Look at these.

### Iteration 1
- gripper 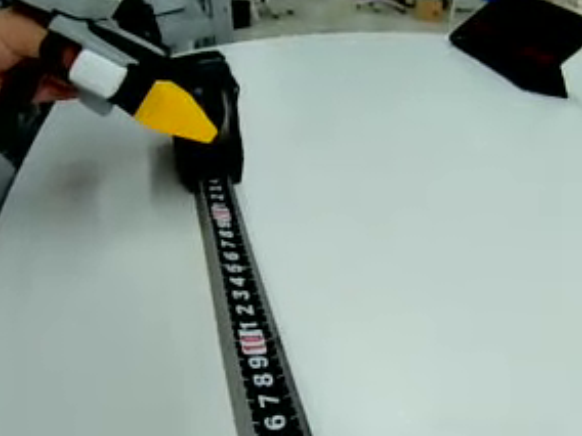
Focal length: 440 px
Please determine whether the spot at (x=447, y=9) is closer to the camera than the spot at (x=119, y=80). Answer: no
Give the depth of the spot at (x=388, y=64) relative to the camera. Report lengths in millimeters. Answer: Its depth is about 489 mm.
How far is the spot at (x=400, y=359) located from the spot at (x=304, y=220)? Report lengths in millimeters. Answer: Straight line: 107 mm.
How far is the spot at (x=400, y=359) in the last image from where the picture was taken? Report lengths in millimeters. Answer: Approximately 180 mm.
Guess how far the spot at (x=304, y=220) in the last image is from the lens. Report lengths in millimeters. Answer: It's 258 mm away.

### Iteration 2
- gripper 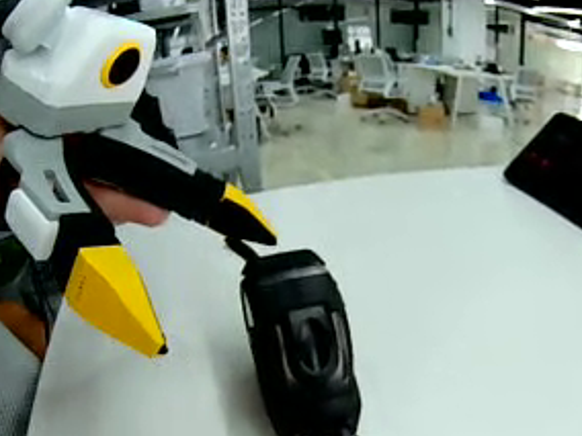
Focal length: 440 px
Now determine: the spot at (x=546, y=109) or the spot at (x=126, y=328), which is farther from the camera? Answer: The spot at (x=546, y=109) is more distant.
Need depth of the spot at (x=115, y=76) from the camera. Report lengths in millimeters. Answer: It's roughly 199 mm from the lens.

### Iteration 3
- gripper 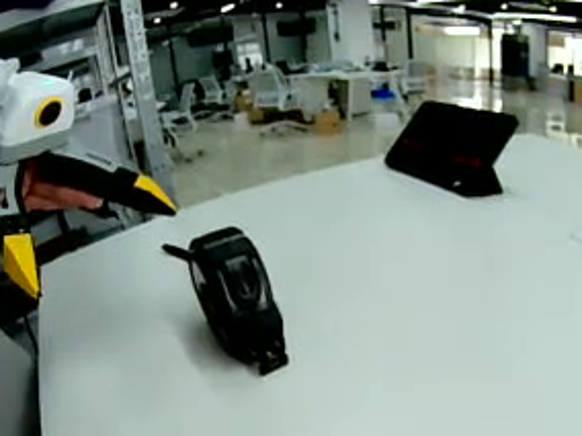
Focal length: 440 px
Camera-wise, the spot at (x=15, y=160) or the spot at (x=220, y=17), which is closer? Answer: The nearer one is the spot at (x=15, y=160).
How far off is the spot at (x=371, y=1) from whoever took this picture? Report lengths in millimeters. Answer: I'd say 5655 mm.
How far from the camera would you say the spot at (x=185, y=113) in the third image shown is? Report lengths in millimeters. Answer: Somewhere near 5439 mm.
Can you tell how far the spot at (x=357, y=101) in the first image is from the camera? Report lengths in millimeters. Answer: Roughly 392 mm.
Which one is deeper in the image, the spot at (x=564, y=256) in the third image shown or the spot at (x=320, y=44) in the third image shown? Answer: The spot at (x=320, y=44) in the third image shown lies farther out.
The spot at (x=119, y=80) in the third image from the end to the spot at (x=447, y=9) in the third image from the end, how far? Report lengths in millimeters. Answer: I'd say 4591 mm.
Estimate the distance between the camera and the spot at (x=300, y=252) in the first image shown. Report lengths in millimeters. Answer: Roughly 235 mm.
